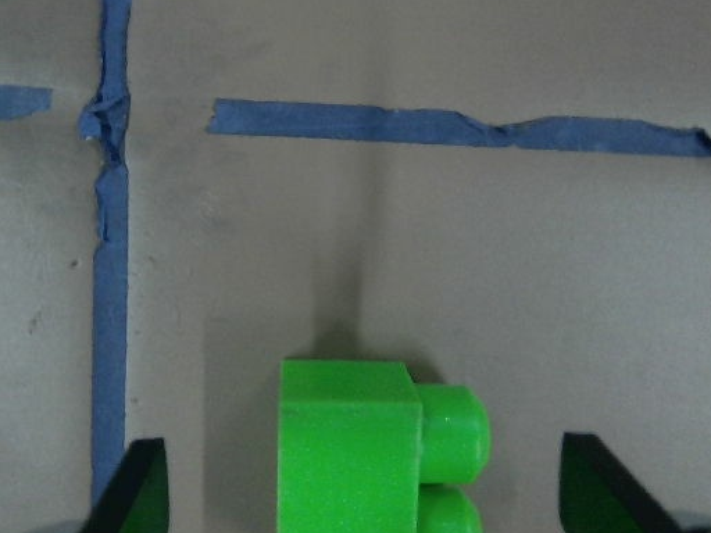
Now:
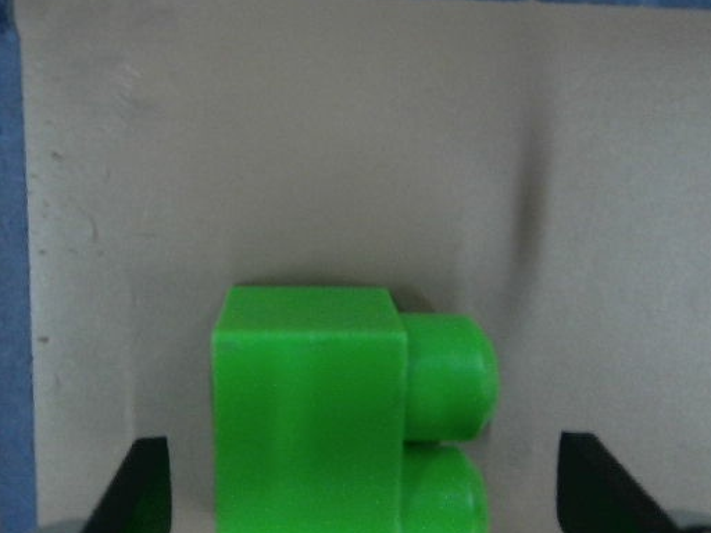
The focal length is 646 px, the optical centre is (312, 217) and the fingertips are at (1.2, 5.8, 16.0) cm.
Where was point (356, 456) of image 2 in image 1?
[383, 496]
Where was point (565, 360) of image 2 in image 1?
[543, 419]
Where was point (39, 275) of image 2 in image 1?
[134, 350]
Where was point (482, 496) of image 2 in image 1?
[478, 527]
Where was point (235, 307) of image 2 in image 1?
[289, 379]
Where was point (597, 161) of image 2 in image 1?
[565, 266]
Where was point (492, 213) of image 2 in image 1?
[485, 304]
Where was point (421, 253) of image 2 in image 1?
[430, 334]
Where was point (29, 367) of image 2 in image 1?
[122, 422]
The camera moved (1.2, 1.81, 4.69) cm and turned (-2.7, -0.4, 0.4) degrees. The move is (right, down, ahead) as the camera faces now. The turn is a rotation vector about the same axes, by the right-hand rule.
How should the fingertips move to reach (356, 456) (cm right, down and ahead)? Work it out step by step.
Match in image 1: (383, 496)
Lens distortion: small
With the camera's turn undone = (383, 496) rotated by (2.7, 0.4, -0.4) degrees = (388, 460)
Shift in x = 388 − 356 = 32 px
Pixels from centre = 388 − 312 = 76 px
Depth = (focal length × move right − pixels from centre × move ahead) ÷ shift = (646 × 1.2 − 76 × 4.69) ÷ 32 = (775.2 − 356.44) ÷ 32 = 418.76 ÷ 32 = 13.1 cm
Right of the camera = (x − centre x) × depth ÷ focal length = (356 − 312) × 13.1 ÷ 646 = 0.9 cm
Down from the camera = (y − centre y) × depth ÷ focal length = (456 − 217) × 13.1 ÷ 646 = 4.8 cm
From the fingertips = (right, down, depth) − fingertips = (0.9, 4.8, 13.1) − (1.2, 5.8, 16.0) = (-0.3, -1.0, -2.9) cm
Would closing now pinch that exact spot? maybe
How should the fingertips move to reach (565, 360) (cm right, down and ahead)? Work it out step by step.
Match in image 1: (543, 419)
Lens distortion: small
With the camera's turn undone = (543, 419) rotated by (2.7, 0.4, -0.4) degrees = (546, 385)
Shift in y = 385 − 360 = 25 px
Pixels from centre = 385 − 217 = 168 px
Depth = (focal length × move down − pixels from centre × move ahead) ÷ shift = (646 × 1.81 − 168 × 4.69) ÷ 25 = (1169.26 − 787.92) ÷ 25 = 381.34 ÷ 25 = 15.3 cm
Right of the camera = (x − centre x) × depth ÷ focal length = (565 − 312) × 15.3 ÷ 646 = 6.0 cm
Down from the camera = (y − centre y) × depth ÷ focal length = (360 − 217) × 15.3 ÷ 646 = 3.4 cm
From the fingertips = (right, down, depth) − fingertips = (6.0, 3.4, 15.3) − (1.2, 5.8, 16.0) = (4.8, -2.4, -0.7) cm
Would closing now pinch that exact spot? no
